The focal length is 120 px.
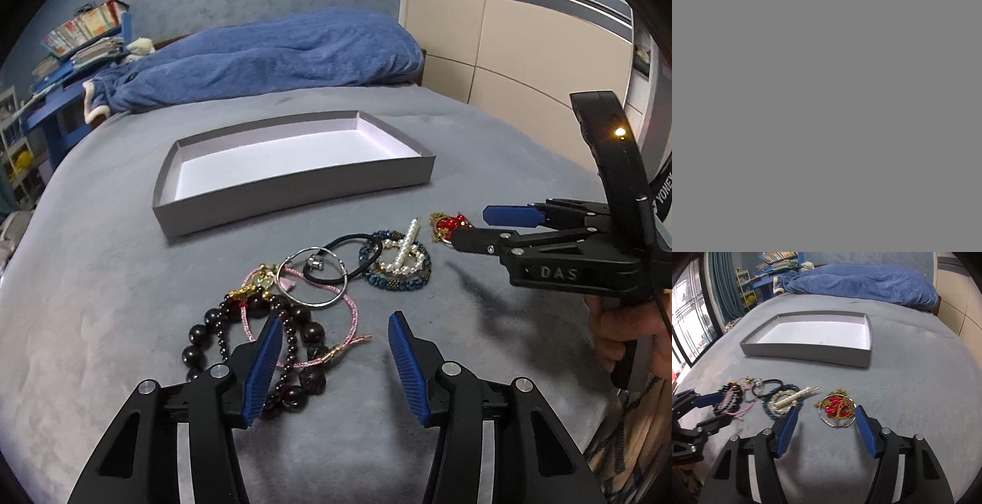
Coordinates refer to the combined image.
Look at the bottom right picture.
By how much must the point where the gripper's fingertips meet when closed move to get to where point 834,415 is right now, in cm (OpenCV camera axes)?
(1.0, 0.8, 1.2)

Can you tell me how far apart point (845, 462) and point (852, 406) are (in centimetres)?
6.9

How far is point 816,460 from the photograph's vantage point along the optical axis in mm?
107

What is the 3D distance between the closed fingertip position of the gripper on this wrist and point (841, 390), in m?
0.045

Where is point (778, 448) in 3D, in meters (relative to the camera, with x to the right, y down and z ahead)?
(-0.031, 0.045, 0.064)

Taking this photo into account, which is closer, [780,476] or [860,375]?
[780,476]

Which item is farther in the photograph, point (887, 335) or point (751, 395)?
point (887, 335)

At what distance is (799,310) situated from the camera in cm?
45.8

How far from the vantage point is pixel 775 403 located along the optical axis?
15.5 centimetres

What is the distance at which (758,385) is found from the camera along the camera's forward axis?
183 millimetres

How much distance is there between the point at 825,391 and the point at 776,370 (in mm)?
102

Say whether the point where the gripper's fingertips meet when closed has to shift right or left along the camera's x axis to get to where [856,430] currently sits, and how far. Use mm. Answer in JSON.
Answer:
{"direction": "right", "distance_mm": 35}

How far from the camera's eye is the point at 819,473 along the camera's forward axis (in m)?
0.096

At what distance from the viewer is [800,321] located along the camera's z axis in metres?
0.346

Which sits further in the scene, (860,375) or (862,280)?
(862,280)

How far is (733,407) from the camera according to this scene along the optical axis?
148mm

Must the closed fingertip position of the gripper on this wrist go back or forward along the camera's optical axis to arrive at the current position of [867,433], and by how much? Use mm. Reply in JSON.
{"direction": "back", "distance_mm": 49}

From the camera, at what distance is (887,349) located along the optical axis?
0.228 meters

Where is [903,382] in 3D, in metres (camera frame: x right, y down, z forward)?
(0.130, 0.005, 0.168)

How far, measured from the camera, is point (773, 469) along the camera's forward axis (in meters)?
0.046

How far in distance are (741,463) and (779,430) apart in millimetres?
40

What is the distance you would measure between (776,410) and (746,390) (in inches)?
3.39

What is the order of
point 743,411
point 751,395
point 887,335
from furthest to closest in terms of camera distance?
point 887,335 → point 751,395 → point 743,411

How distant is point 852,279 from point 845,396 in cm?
93.1

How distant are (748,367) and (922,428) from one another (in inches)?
13.14

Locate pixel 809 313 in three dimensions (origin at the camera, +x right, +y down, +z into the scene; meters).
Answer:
(-0.049, -0.202, 0.322)

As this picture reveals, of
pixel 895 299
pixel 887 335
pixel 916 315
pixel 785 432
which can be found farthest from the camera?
pixel 895 299
